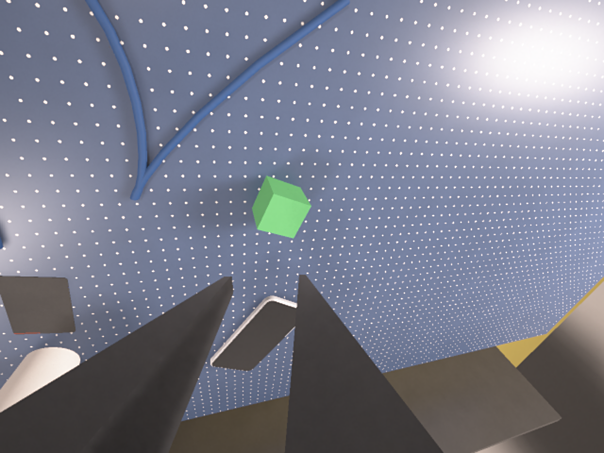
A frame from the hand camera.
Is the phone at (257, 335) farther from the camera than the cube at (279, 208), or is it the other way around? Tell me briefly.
The phone, by depth.
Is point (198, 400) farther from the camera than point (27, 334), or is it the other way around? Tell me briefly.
Point (198, 400), by depth.
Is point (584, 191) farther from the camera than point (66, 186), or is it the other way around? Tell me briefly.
Point (584, 191), by depth.
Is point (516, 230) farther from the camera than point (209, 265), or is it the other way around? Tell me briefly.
Point (516, 230), by depth.
